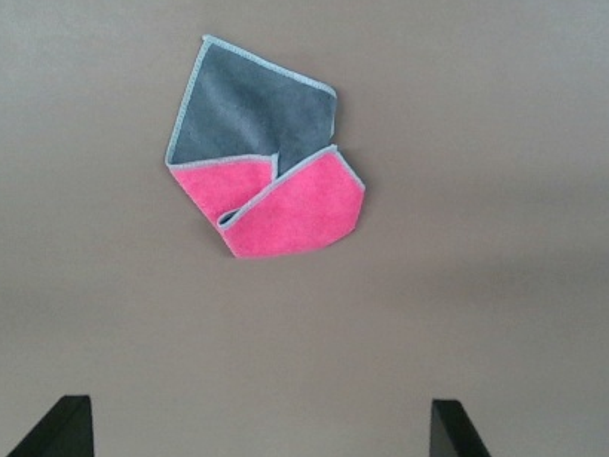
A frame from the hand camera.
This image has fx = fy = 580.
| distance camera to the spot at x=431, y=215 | 55.8 cm |
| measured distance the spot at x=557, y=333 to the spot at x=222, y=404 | 35.3 cm |
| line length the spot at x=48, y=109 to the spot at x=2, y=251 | 15.1 cm |
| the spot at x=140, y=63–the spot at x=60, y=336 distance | 28.7 cm |
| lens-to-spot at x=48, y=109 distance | 53.3 cm |
